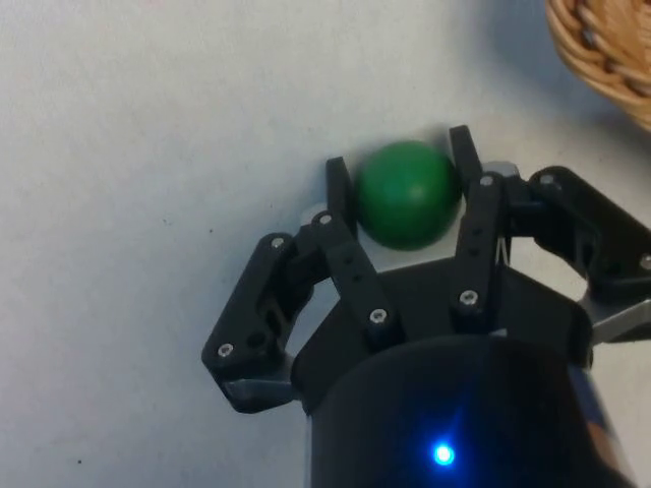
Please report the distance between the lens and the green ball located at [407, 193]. 227 mm
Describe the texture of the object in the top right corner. Woven, like wicker
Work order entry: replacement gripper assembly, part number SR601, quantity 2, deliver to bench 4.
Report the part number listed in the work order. The part number listed is SR601.
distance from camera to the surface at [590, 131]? 262 mm
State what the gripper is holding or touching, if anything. The gripper has a green ball between its fingers.
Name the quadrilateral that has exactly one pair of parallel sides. A trapezoid (or trapezium)
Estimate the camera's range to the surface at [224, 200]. 267 mm
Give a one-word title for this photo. Grasp
